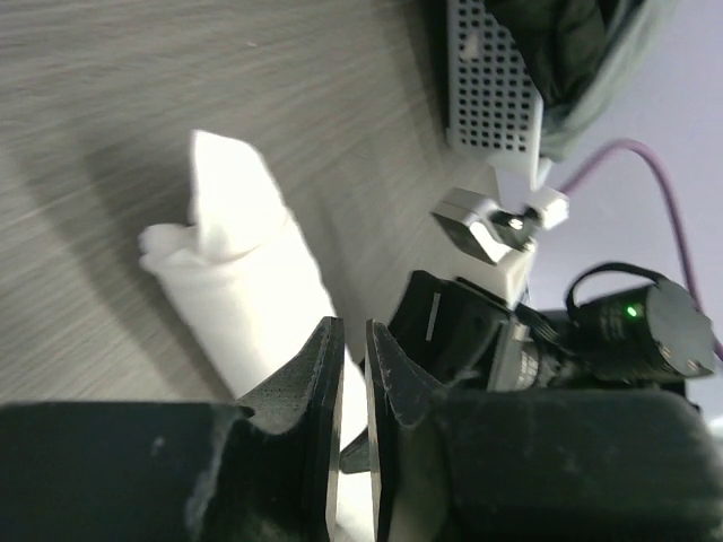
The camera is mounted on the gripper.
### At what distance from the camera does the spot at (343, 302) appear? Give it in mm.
343 mm.

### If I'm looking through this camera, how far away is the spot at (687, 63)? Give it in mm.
530 mm.

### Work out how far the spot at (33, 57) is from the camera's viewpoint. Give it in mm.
173 mm.

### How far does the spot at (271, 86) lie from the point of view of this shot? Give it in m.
0.281 m.

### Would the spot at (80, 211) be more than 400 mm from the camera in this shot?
No.

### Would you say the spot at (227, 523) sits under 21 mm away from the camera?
No.

